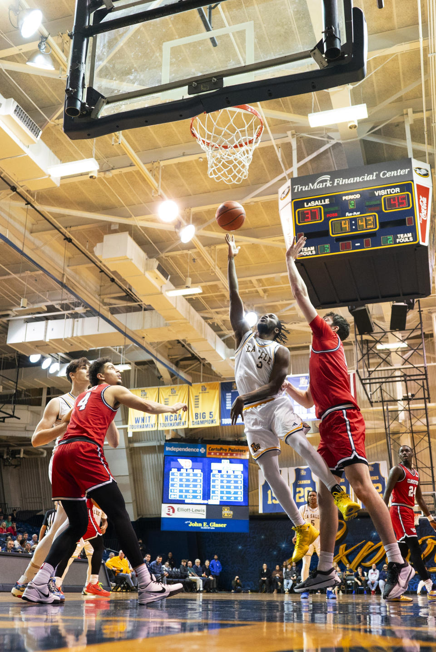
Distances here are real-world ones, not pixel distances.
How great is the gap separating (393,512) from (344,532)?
13878mm

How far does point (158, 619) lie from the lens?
2479mm

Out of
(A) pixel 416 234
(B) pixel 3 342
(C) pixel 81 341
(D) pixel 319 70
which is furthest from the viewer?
(B) pixel 3 342

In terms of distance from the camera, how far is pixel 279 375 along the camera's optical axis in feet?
13.7

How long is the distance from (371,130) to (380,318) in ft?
24.0

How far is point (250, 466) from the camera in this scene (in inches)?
925

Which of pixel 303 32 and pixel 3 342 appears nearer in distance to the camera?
pixel 303 32

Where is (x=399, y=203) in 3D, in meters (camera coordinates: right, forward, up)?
(2.41, 7.69, 1.62)

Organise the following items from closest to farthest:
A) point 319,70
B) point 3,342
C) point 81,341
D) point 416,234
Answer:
point 319,70 < point 416,234 < point 81,341 < point 3,342

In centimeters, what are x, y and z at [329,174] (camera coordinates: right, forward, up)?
(159, 829, 218)

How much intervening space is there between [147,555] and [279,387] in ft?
54.5

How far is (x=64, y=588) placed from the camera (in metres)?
9.02

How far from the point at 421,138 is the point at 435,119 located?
82.2 inches

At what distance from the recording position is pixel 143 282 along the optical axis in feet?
42.8

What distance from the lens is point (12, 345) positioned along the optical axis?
1664cm

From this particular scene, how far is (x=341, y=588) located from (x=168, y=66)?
1769 cm

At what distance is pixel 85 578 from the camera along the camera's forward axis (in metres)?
9.93

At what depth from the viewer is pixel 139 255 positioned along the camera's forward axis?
12680mm

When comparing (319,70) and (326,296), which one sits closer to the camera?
(319,70)

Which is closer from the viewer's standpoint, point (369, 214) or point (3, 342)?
point (369, 214)

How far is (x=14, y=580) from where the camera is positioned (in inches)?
330

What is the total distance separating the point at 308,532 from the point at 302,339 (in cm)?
1776

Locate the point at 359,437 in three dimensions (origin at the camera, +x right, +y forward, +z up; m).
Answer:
(0.94, 3.85, -0.74)
